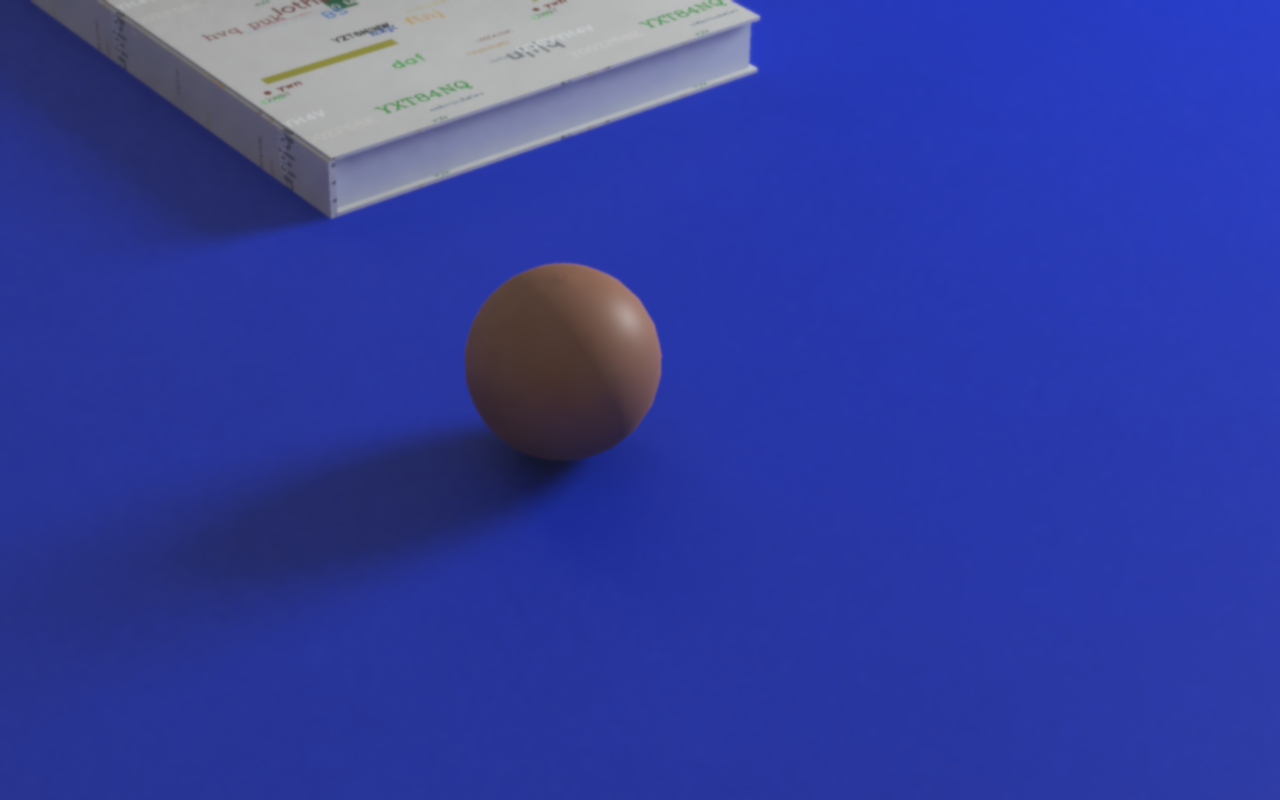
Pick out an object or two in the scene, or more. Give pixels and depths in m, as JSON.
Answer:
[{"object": "ball", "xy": [562, 362], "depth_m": 0.574}]

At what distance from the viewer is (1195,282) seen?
0.671m

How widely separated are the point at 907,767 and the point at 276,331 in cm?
20.5

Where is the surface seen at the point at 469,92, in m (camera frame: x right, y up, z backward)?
(-0.044, 0.080, -0.713)

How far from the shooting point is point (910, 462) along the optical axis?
0.603m

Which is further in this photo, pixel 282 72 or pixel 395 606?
pixel 282 72

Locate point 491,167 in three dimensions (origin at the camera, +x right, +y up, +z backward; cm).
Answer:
(-3.9, 6.1, -71.4)

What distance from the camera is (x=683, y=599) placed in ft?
1.837

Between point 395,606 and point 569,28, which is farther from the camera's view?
point 569,28

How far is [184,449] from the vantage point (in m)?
0.603

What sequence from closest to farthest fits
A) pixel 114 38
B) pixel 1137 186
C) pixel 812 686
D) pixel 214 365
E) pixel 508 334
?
1. pixel 812 686
2. pixel 508 334
3. pixel 214 365
4. pixel 1137 186
5. pixel 114 38

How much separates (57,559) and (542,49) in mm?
230

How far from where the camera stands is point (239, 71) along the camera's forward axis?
72.1 cm

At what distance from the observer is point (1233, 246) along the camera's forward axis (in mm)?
686

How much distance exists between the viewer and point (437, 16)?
0.751m

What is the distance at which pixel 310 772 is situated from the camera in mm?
513

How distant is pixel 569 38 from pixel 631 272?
3.88 inches

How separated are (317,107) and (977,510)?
218 mm
